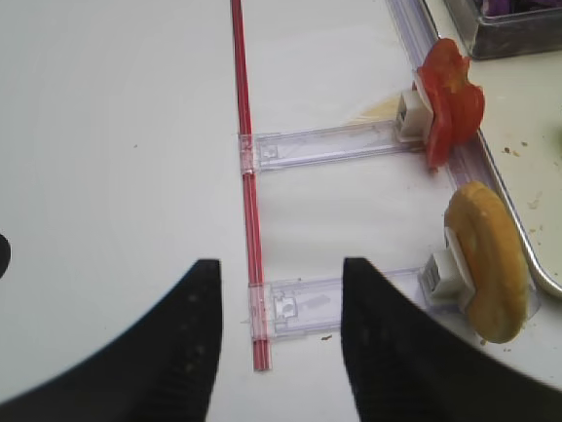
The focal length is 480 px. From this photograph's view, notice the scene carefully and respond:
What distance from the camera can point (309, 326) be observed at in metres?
0.31

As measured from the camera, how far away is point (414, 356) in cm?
7.5

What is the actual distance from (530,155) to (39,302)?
371mm

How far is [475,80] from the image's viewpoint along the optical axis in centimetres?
40.6

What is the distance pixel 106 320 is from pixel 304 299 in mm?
132

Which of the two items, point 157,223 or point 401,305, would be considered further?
point 157,223

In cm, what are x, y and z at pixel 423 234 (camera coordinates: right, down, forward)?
(10.1, 1.6, 34.1)

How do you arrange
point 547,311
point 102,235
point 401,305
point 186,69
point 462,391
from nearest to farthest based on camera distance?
point 462,391 < point 401,305 < point 547,311 < point 102,235 < point 186,69

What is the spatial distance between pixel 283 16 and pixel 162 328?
1.434 feet

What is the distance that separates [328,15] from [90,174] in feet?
0.89

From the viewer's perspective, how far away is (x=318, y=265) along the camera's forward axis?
33.4cm

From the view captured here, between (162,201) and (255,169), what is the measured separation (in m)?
0.08

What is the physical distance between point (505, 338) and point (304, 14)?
348mm

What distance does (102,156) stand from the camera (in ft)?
1.29

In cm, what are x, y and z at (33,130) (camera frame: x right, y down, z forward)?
(-21.5, -7.0, 41.3)

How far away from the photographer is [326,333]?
12.21 inches

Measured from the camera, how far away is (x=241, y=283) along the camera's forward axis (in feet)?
1.08

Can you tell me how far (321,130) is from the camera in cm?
39.3

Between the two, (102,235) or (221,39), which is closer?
(102,235)

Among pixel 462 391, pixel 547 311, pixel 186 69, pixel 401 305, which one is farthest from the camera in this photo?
pixel 186 69

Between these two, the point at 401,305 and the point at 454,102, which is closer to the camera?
the point at 401,305

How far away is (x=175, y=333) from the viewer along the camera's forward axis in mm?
81

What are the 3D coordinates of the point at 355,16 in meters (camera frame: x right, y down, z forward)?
(0.073, -0.191, 0.460)
